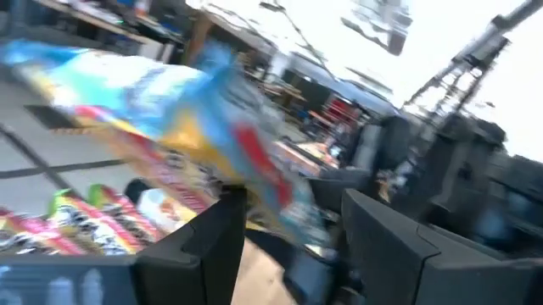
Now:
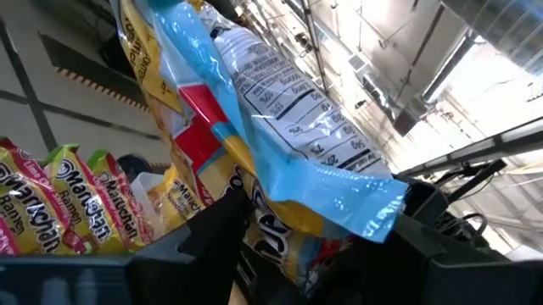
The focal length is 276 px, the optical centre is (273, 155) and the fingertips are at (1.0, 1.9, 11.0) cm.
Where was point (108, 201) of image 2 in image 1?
[116, 226]
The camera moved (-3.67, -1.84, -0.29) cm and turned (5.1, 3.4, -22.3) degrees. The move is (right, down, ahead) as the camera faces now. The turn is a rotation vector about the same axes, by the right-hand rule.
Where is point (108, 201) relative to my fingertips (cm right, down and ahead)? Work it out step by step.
In image 1: (116, 226)
Lens distortion: small
Corrected for the turn = (116, 226) rotated by (-5.1, -3.4, 22.3) degrees = (70, 183)
Shift in x = 70 − 108 = -38 px
Pixels from centre = 70 − 273 = -203 px
Depth = (focal length × move right − pixels from centre × move ahead) / shift = (276 × (-3.67) − (-203) × (-0.29)) / (-38) = (-1012.92 − 58.87) / (-38) = -1071.79 / (-38) = 28.2 cm
Right of the camera ≈ -17.1 cm
Down from the camera ≈ 4.8 cm
From the fingertips = (right, down, depth) − fingertips = (-17.1, 4.8, 28.2) − (1.0, 1.9, 11.0) = (-18.1, 2.9, 17.2) cm
If I closed now, would that point be between the fingertips? no
